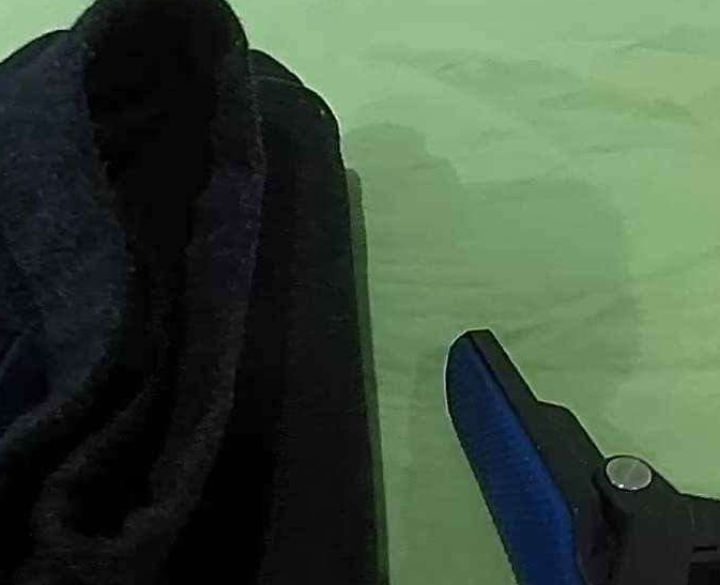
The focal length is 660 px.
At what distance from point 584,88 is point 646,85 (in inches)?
0.59

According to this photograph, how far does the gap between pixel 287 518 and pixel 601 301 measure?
0.07 metres

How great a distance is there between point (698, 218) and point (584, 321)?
30 millimetres

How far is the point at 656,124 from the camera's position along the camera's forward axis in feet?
0.42

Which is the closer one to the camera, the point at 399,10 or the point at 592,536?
the point at 592,536

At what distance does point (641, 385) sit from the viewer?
0.364 ft

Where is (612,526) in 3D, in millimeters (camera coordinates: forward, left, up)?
(79, -34, -32)

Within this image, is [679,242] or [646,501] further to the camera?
[679,242]

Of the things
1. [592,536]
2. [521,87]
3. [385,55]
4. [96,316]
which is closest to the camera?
[592,536]

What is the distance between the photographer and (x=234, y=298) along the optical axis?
110mm

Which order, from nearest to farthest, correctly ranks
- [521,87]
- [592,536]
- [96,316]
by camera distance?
[592,536], [96,316], [521,87]

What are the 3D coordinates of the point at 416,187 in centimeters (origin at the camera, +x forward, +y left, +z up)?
(15.3, -1.3, 2.4)

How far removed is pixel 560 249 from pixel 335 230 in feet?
0.15

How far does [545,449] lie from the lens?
0.297 feet

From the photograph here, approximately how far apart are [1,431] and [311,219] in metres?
0.07

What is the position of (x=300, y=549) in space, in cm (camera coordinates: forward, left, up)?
(11.4, 0.9, -4.7)

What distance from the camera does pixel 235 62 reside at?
0.384ft

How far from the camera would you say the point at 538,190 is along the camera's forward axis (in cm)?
13.7

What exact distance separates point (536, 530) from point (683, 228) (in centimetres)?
6.6

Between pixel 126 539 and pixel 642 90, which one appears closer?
pixel 126 539

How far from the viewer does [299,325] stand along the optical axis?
0.417ft

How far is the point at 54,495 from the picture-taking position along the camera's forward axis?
92mm

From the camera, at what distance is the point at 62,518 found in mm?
92
